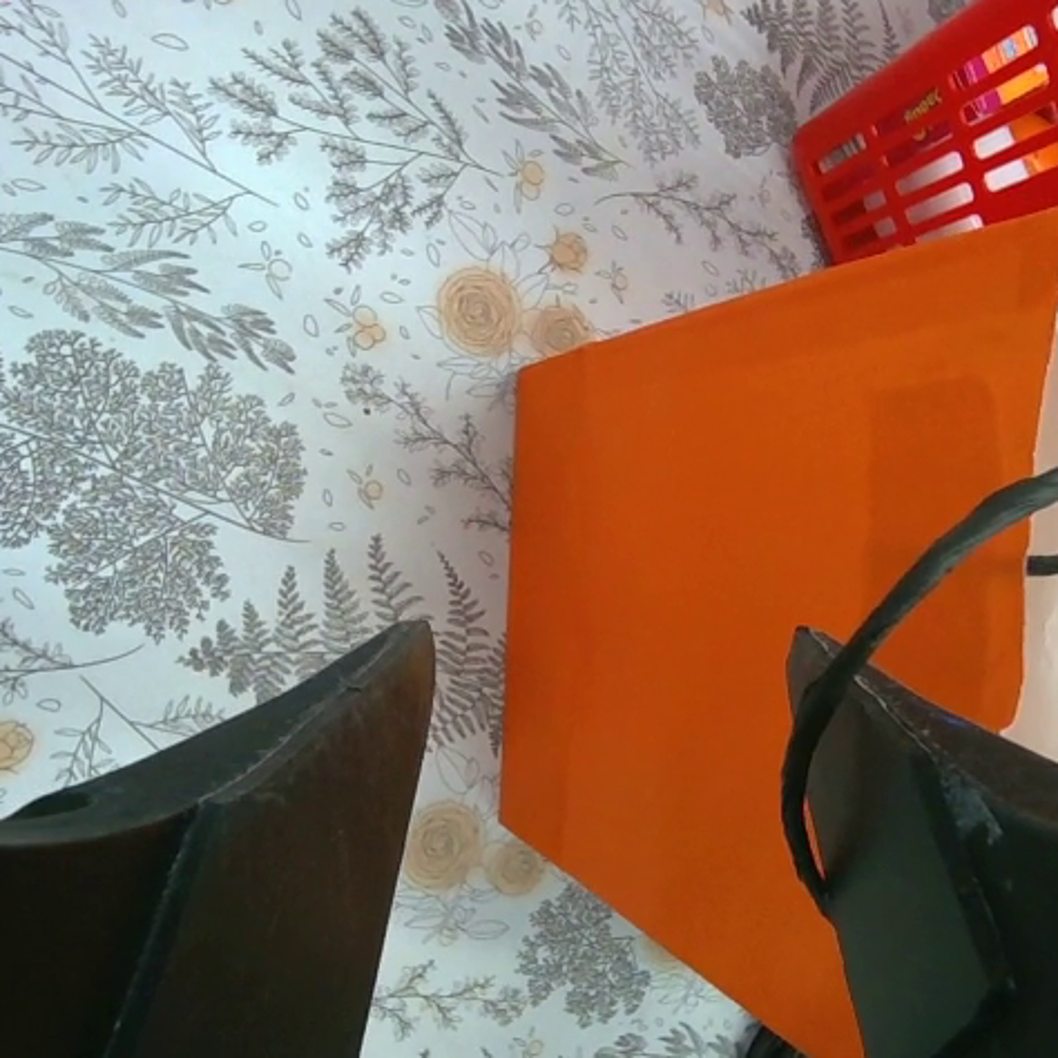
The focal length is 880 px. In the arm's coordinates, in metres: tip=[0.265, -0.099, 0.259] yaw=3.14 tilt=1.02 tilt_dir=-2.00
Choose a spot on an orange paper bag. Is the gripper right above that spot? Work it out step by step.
Orange paper bag: at (737, 467)
Where the gripper would land: (283, 592)
Gap right in the image ≈ 0.089 m
Gap up in the image ≈ 0.041 m
Image right, in the arm's axes = (cos(yaw), sin(yaw)) = (cos(3.14), sin(3.14)) = (-1.000, 0.002)
Image up, in the arm's axes = (-sin(yaw), cos(yaw)) = (-0.002, -1.000)
Move = gap right × image right + gap up × image up = 0.089 × (-1.000, 0.002) + 0.041 × (-0.002, -1.000) = (-0.089, -0.041) m
Goal = tip + move = (0.265, -0.099) + (-0.089, -0.041) = (0.176, -0.140) m
Distance to move = √((-0.089)² + (-0.041)²) = 0.098 m
Lined up (within 0.02 m)? 0.098 ≥ 0.02, so no
